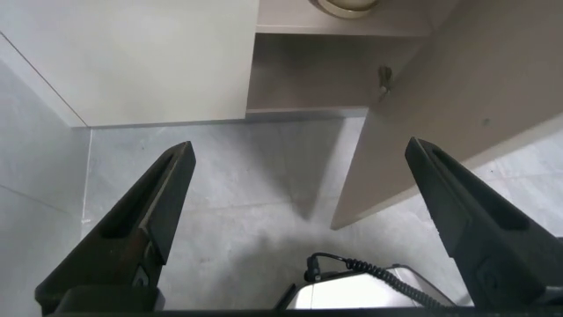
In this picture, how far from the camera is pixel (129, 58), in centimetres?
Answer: Looks like 51.0 cm.
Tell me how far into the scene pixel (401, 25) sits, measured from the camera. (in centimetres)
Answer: Its depth is about 61.6 cm.
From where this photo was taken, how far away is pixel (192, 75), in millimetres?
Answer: Depth: 584 mm.
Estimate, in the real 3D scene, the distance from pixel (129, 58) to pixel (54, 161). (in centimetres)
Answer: Roughly 30.0 cm.
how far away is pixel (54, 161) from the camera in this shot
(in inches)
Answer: It's about 24.0 in away.
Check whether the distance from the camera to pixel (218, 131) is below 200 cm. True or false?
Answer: true
